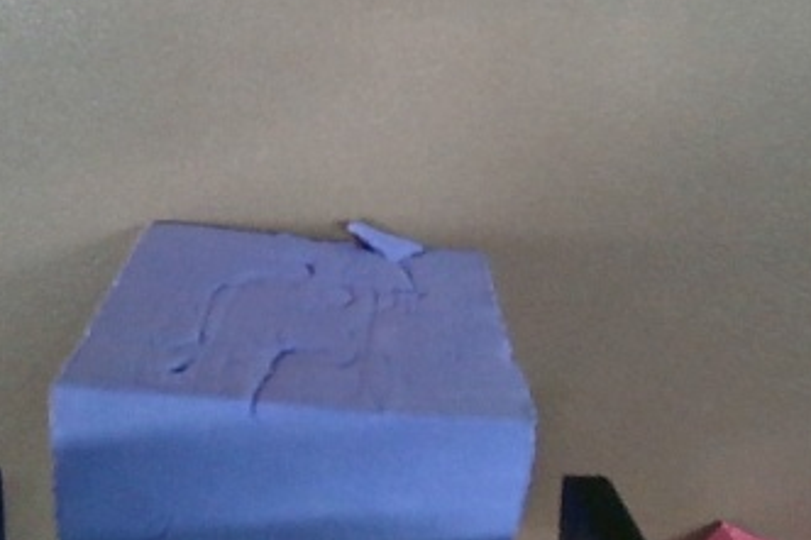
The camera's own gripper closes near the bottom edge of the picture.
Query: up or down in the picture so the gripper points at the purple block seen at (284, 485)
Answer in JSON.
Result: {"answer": "up"}
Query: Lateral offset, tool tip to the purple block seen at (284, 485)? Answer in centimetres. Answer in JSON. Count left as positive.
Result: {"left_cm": -0.3}
